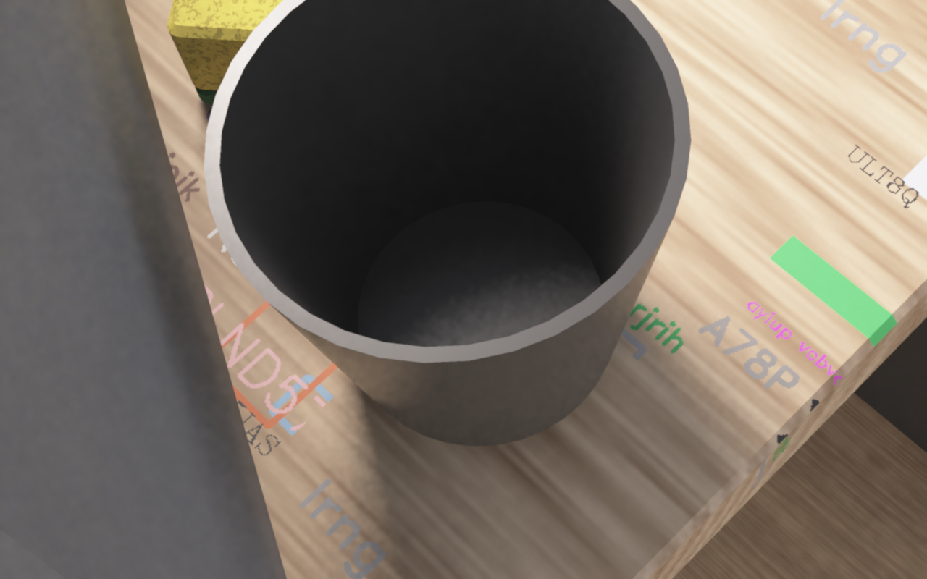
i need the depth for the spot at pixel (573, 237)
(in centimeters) 37.2
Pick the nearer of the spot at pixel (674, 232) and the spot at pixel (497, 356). spot at pixel (497, 356)
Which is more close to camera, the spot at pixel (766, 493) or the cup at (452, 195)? cup at (452, 195)
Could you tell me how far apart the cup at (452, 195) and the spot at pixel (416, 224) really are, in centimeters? 1.1
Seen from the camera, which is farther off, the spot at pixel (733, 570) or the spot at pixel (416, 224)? spot at pixel (733, 570)
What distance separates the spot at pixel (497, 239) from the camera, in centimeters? 37.4
